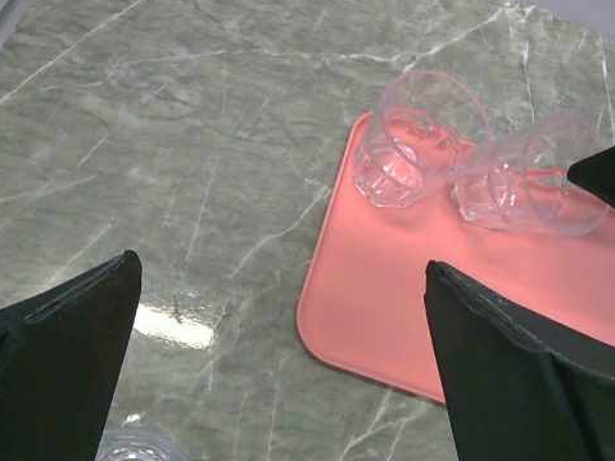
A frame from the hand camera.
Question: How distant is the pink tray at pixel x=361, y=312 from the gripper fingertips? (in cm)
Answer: ~24.6 centimetres

